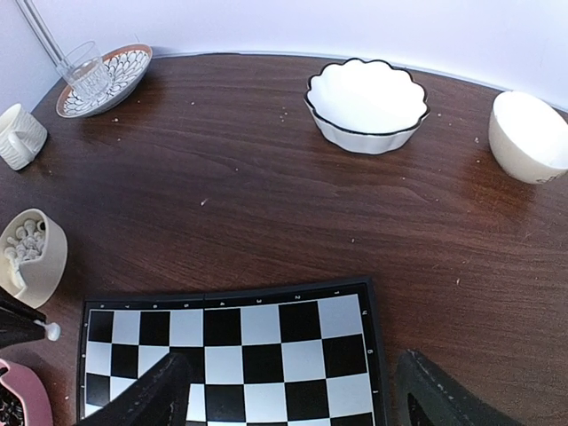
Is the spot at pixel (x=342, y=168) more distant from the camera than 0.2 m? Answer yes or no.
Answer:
Yes
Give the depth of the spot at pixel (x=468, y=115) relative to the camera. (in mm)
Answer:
About 342 mm
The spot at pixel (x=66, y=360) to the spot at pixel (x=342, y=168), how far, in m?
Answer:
About 0.370 m
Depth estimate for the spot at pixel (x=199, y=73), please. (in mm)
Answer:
About 447 mm
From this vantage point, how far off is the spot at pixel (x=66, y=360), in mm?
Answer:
About 234 mm
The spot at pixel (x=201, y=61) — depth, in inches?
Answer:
About 18.4 in
